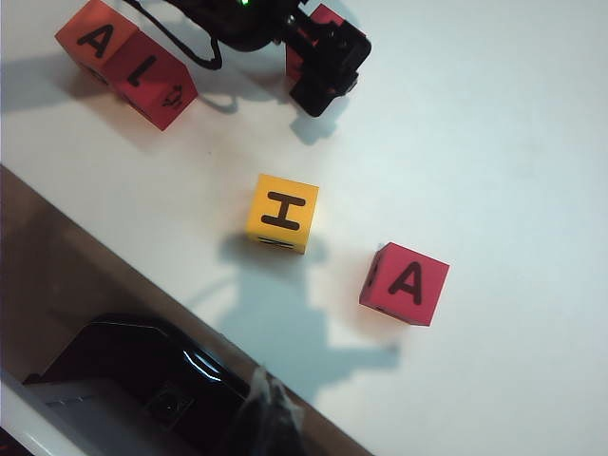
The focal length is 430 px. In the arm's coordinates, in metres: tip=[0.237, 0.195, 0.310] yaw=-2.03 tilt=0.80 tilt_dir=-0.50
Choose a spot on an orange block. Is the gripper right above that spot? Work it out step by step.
Orange block: pixel (98, 30)
Going straight down, the gripper lands at: (286, 352)
Gap right in the picture ~ -0.173 m
Gap up in the picture ~ 0.266 m
Picture right, in the arm's axes = (cos(yaw), sin(yaw)) = (cos(-2.03), sin(-2.03)) = (-0.443, -0.896)
Picture up, in the arm's axes = (-sin(yaw), cos(yaw)) = (0.896, -0.443)
Move = gap right * picture right + gap up * picture up = -0.173 * (-0.443, -0.896) + 0.266 * (0.896, -0.443) = (0.315, 0.037) m
Goal = tip + move = (0.237, 0.195) + (0.315, 0.037) = (0.552, 0.232) m
Distance to move = sqrt(0.315**2 + 0.037**2) = 0.317 m
Lined up (within 0.02 m)? 0.317 >= 0.02, so no
